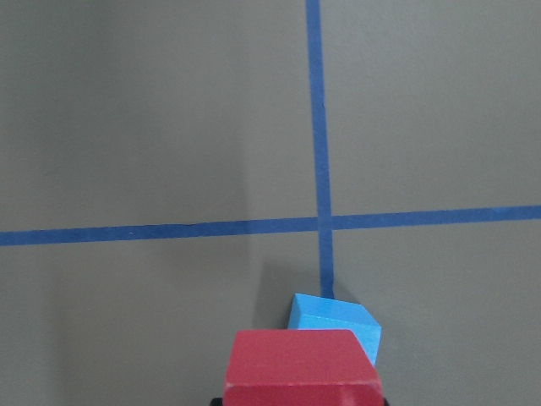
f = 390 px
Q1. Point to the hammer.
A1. not in frame

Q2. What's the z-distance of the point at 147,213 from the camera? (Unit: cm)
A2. 27.6 centimeters

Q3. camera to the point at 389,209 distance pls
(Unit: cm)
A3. 27.9 centimeters

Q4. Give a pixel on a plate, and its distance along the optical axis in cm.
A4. no plate visible

